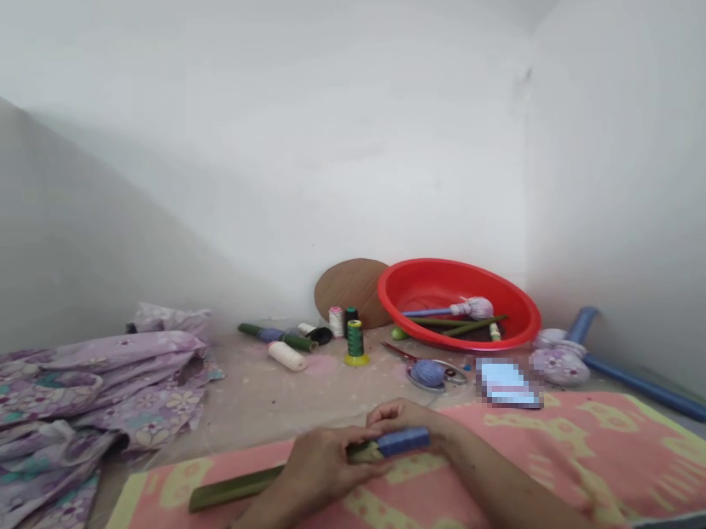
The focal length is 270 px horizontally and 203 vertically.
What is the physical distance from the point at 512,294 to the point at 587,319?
159 millimetres

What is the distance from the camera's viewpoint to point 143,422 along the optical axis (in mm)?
367

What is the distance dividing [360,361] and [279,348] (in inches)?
7.70

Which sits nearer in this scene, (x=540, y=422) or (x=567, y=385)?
(x=540, y=422)

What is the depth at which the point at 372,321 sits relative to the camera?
0.84 m

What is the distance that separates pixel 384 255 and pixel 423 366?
45.7 centimetres

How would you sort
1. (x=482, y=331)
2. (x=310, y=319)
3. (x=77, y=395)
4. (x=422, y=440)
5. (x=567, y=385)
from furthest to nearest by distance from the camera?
(x=310, y=319)
(x=482, y=331)
(x=567, y=385)
(x=77, y=395)
(x=422, y=440)

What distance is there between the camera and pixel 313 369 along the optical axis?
1.876 ft

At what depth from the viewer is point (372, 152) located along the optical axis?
0.84 m

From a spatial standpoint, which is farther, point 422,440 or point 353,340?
point 353,340

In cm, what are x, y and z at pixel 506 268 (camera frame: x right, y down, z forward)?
(50.7, 2.1, 91.2)

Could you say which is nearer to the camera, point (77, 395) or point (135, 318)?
point (77, 395)

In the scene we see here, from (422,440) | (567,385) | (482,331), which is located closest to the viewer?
(422,440)

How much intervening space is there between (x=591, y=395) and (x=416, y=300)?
1.546ft

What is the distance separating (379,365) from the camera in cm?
58.4

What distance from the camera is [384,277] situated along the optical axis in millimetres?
686

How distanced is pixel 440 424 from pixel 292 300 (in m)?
0.57

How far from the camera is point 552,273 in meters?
0.91

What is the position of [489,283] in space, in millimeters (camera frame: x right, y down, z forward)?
(368, 69, 739)

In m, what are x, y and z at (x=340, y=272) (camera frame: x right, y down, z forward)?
(-0.038, 0.032, 0.790)

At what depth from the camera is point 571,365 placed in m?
0.47

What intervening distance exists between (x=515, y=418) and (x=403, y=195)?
2.487 ft

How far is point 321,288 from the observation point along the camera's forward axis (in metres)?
0.77
